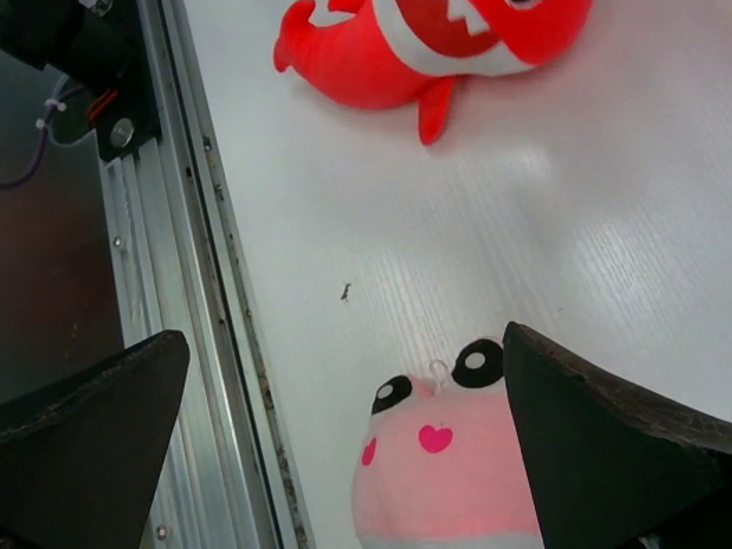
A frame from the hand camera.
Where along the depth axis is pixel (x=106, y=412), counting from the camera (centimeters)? ~10.3cm.
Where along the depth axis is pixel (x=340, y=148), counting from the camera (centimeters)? ~39.7cm.
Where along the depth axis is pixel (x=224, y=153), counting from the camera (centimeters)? ~44.7cm.
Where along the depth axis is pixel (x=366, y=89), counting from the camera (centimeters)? ~34.5cm.
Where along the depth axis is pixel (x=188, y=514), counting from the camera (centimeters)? ~38.4cm.
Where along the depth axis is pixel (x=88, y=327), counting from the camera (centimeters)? ~47.3cm.
